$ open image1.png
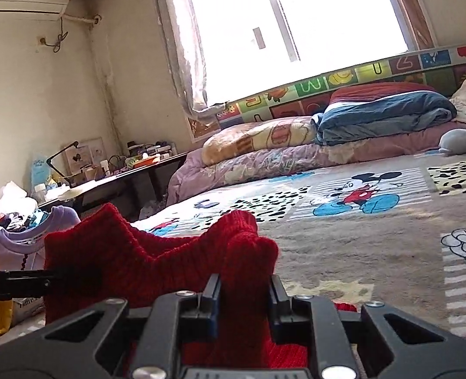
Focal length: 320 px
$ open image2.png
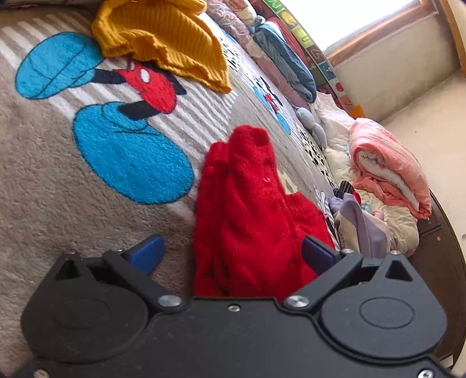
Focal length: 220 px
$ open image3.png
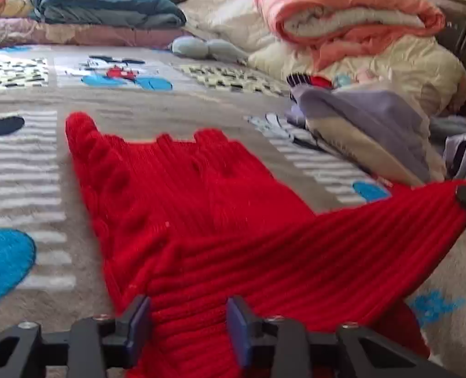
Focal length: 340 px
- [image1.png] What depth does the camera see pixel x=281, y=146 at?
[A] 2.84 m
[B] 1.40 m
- [B] 1.40 m
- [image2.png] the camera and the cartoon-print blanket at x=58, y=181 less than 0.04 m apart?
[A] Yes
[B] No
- [B] No
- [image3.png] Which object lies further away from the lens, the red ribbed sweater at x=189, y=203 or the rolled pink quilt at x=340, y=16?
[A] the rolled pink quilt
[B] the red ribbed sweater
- [A] the rolled pink quilt
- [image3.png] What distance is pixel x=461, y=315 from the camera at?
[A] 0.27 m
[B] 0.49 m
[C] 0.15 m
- [A] 0.27 m
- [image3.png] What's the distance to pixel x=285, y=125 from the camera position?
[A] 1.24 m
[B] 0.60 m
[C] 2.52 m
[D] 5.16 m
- [B] 0.60 m
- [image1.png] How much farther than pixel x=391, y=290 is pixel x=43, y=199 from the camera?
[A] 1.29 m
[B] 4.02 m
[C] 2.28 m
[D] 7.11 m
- [A] 1.29 m
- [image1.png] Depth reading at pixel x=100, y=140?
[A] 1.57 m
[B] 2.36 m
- [B] 2.36 m
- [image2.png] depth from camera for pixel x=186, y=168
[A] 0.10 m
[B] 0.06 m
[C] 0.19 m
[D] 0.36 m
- [C] 0.19 m
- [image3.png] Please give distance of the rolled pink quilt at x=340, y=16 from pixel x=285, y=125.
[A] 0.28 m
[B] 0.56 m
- [B] 0.56 m
